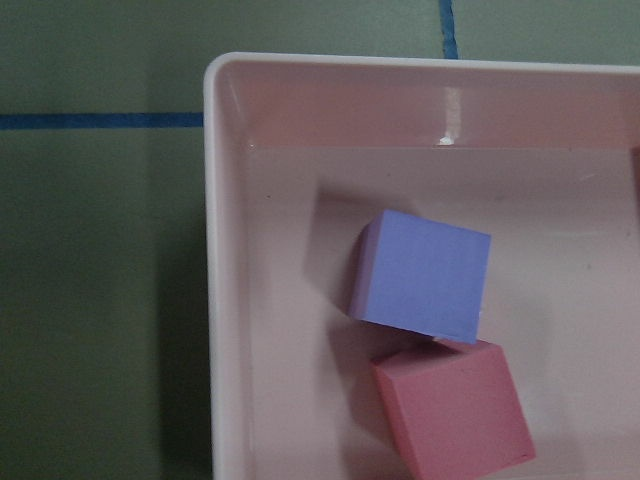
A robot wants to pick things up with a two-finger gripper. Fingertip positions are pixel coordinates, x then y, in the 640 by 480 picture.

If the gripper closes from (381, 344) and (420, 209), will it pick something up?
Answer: Yes

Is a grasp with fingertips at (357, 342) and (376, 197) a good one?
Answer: Yes

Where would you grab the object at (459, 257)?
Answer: [[373, 343], [449, 217]]

